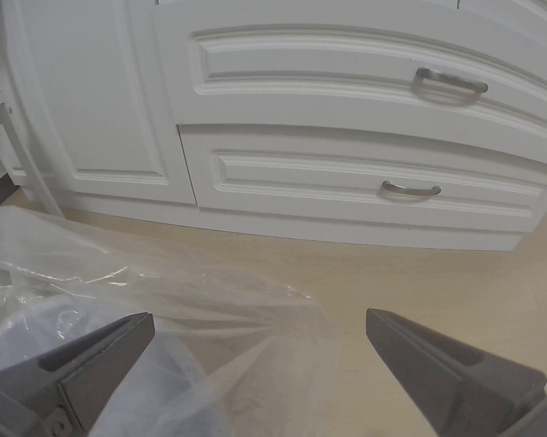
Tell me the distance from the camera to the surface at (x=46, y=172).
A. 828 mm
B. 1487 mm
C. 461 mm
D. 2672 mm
C
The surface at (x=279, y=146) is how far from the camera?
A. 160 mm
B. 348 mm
B
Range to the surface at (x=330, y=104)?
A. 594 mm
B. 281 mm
B
